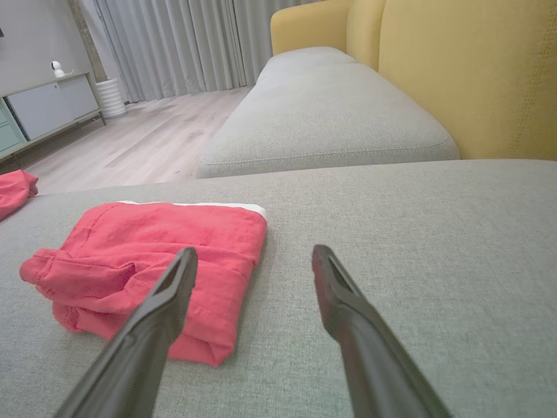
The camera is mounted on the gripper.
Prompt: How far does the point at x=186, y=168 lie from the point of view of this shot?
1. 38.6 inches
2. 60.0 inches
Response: 2

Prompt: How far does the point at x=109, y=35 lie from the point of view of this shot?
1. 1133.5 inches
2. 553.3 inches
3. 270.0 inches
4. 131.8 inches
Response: 4

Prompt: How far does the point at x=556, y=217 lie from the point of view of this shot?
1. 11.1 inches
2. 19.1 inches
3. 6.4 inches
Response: 1

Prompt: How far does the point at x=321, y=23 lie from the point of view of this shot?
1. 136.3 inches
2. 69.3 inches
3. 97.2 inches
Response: 3

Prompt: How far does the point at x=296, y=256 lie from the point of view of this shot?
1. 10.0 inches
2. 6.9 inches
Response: 1

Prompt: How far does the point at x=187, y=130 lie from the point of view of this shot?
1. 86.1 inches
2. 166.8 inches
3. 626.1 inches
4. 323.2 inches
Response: 1

